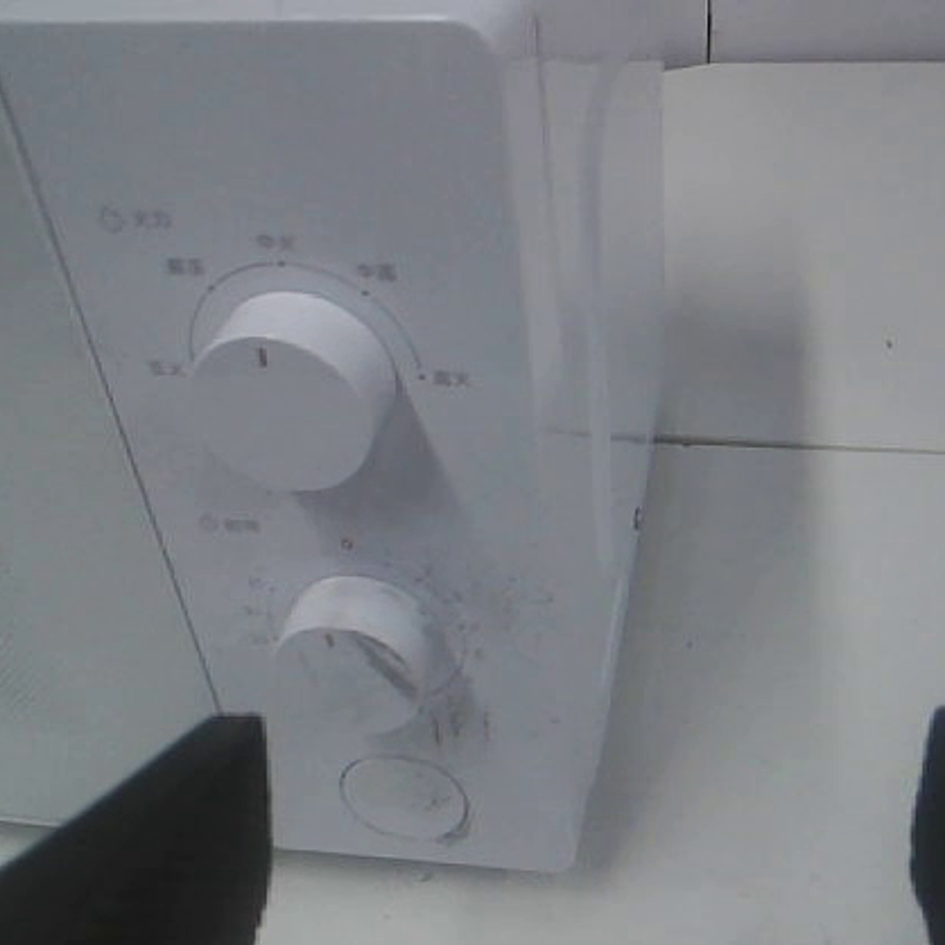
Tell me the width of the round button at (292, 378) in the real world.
3.5 cm

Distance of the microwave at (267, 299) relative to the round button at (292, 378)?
1.8 cm

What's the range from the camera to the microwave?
22.0 cm

